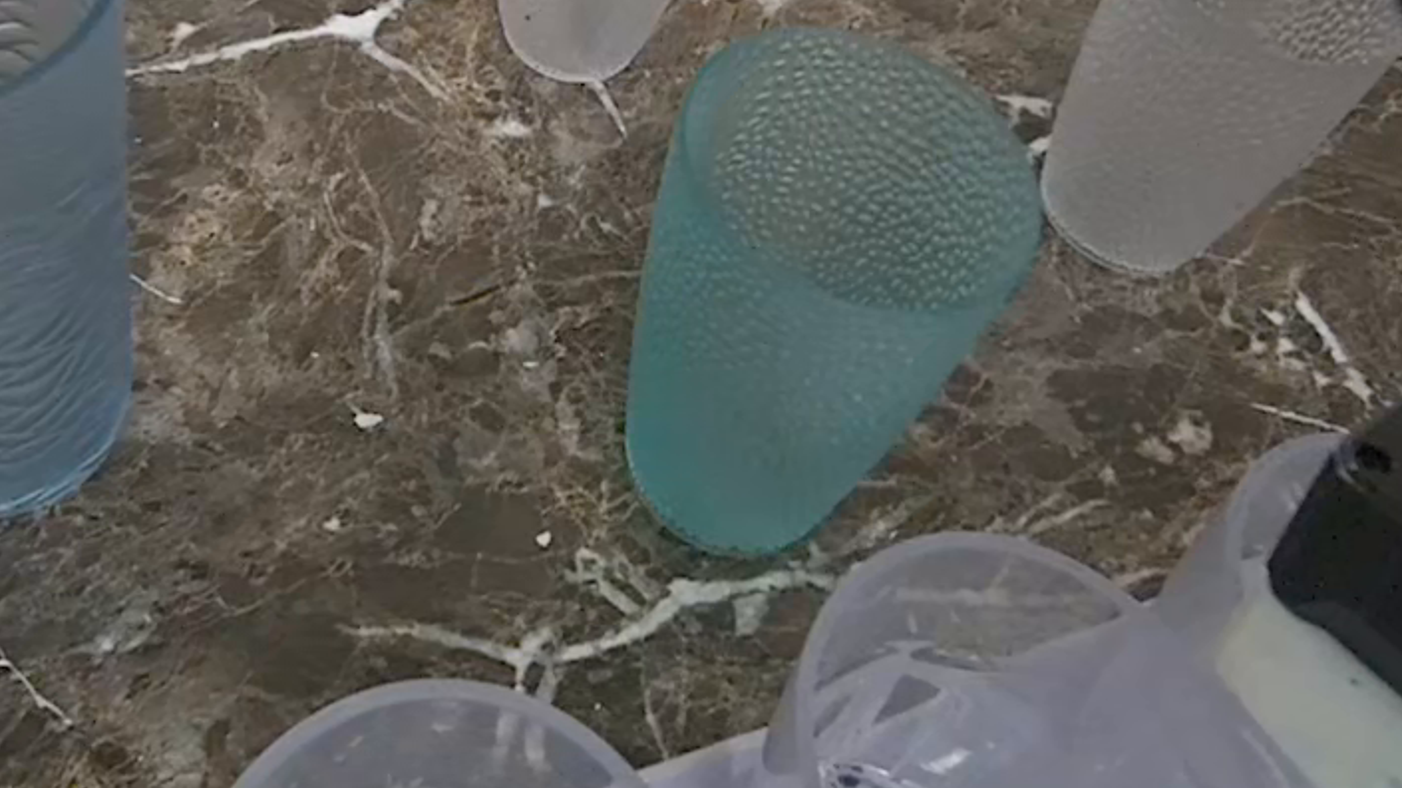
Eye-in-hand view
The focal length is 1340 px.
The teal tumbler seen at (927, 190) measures 6.9cm across.
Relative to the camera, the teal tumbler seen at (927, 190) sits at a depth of 29.9cm.
